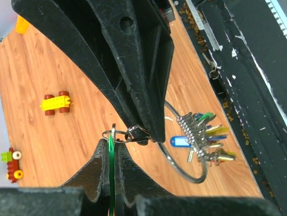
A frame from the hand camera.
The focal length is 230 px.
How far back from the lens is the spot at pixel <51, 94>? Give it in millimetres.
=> 690 mm
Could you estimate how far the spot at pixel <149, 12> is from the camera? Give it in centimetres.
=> 14.6 cm
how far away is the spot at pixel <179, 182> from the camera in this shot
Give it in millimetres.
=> 486 mm
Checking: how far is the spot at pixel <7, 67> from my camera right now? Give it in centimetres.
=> 82.0 cm
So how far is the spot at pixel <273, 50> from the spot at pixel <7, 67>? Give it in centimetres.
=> 83.6 cm
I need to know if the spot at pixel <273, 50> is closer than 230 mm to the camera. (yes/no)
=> no
